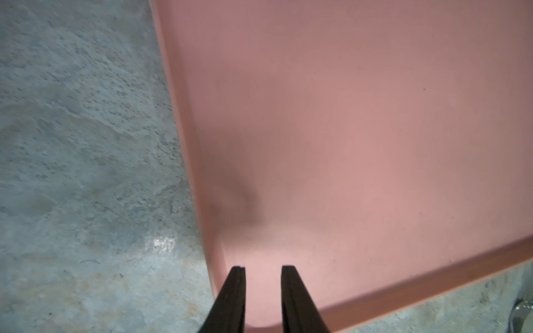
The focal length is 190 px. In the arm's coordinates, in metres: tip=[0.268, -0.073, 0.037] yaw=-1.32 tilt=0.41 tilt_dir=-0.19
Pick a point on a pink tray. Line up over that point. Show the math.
Pink tray: pixel (354, 112)
Where the gripper would land: (256, 245)
Offset right in the picture ≈ 0.065 m
Offset up in the picture ≈ 0.080 m
Picture right, in the arm's axes = (cos(yaw), sin(yaw)) = (cos(-1.32), sin(-1.32)) = (0.248, -0.969)
Picture up, in the arm's axes = (-sin(yaw), cos(yaw)) = (0.969, 0.248)
Move = offset right × picture right + offset up × picture up = 0.065 × (0.248, -0.969) + 0.080 × (0.969, 0.248) = (0.094, -0.043) m
Goal = tip + move = (0.268, -0.073) + (0.094, -0.043) = (0.362, -0.116) m
Length of the move = √(0.094² + (-0.043)²) = 0.103 m
Lined up to begin with (within 0.02 m)? 0.103 ≥ 0.02, so no
